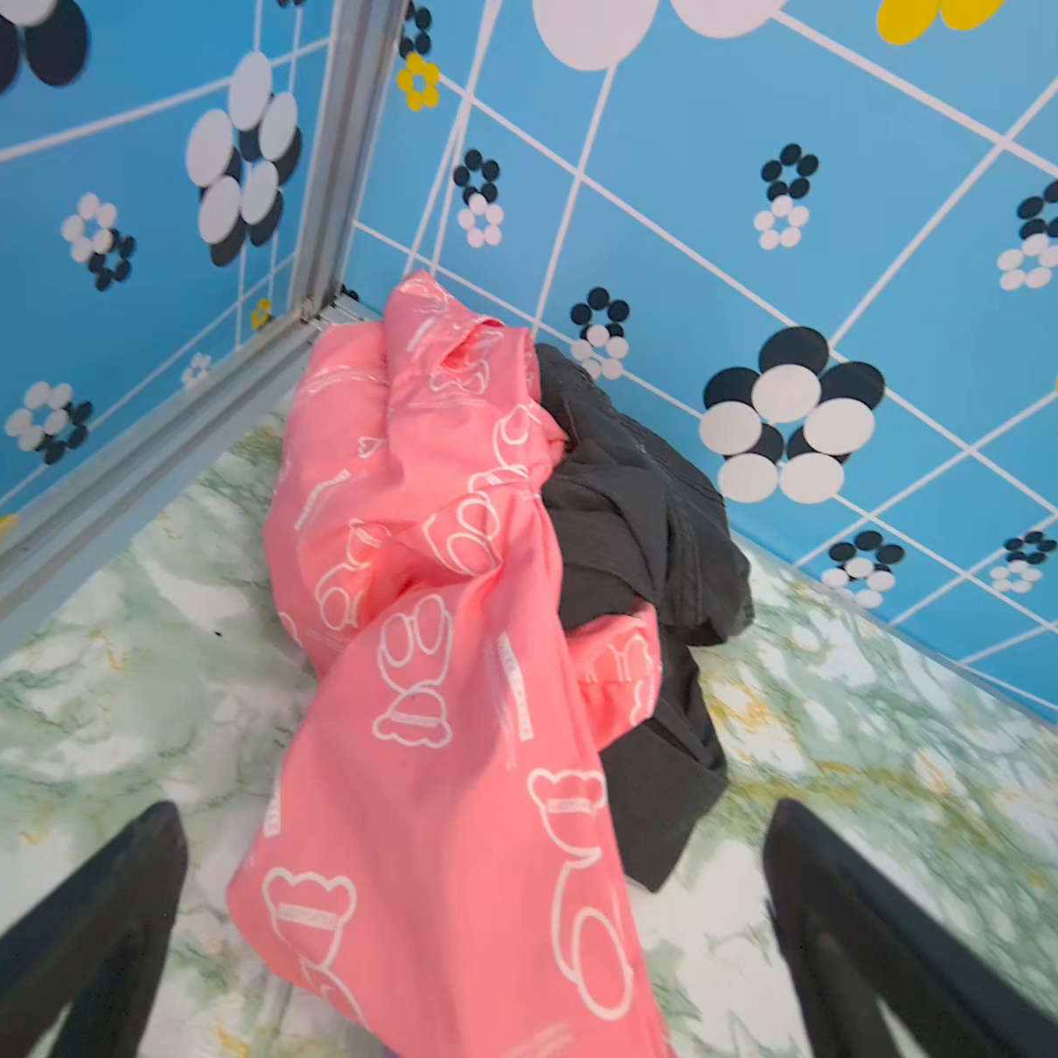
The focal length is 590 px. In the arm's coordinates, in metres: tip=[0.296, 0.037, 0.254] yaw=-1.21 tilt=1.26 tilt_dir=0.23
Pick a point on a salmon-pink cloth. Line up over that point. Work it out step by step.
Salmon-pink cloth: at (426, 890)
Spot straight below the gripper: (256, 1010)
Gap right in the picture ≈ 0.034 m
Gap up in the picture ≈ 0.018 m
Picture right, in the arm's axes = (cos(yaw), sin(yaw)) = (cos(-1.21), sin(-1.21)) = (0.353, -0.936)
Picture up, in the arm's axes = (-sin(yaw), cos(yaw)) = (0.936, 0.353)
Move = gap right · picture right + gap up · picture up = 0.034 · (0.353, -0.936) + 0.018 · (0.936, 0.353) = (0.029, -0.025) m
New position = tip + move = (0.296, 0.037) + (0.029, -0.025) = (0.325, 0.012) m
Length of the move = √(0.029² + (-0.025)²) = 0.038 m
Already lined up (within 0.02 m)? 0.038 ≥ 0.02, so no
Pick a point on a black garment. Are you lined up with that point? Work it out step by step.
Black garment: at (637, 512)
Spot straight below the gripper: (256, 1010)
Gap right in the picture ≈ 0.142 m
Gap up in the picture ≈ 0.190 m
Picture right, in the arm's axes = (cos(yaw), sin(yaw)) = (cos(-1.21), sin(-1.21)) = (0.353, -0.936)
Picture up, in the arm's axes = (-sin(yaw), cos(yaw)) = (0.936, 0.353)
Move = gap right · picture right + gap up · picture up = 0.142 · (0.353, -0.936) + 0.190 · (0.936, 0.353) = (0.228, -0.066) m
New position = tip + move = (0.296, 0.037) + (0.228, -0.066) = (0.524, -0.029) m
Length of the move = √(0.228² + (-0.066)²) = 0.237 m
Lined up (within 0.02 m)? 0.237 ≥ 0.02, so no
